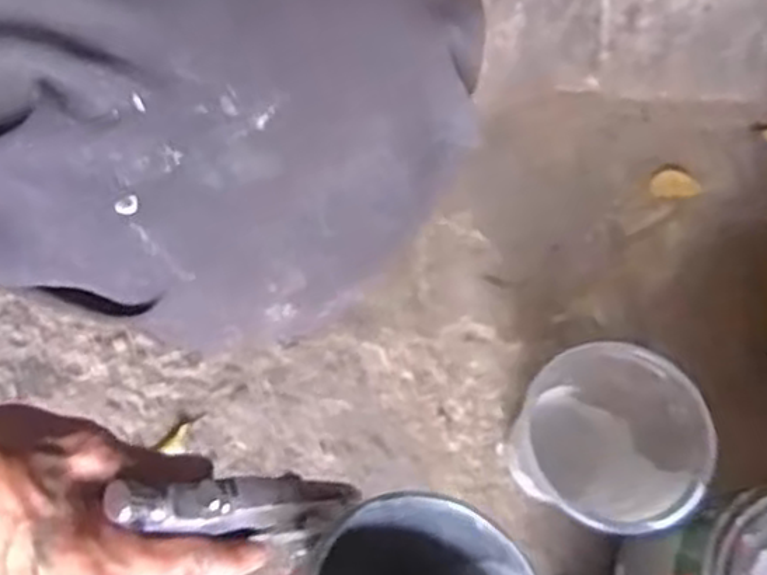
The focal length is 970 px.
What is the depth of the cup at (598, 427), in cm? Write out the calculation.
Opposite edges: (506, 440), (718, 440)
Actual span ≈ 11.2 cm
Span in pixels = 718 − 506 = 212 px
Depth = focal length × actual span / span in pixels = 970 × 11.2 / 212 = 51.2 cm
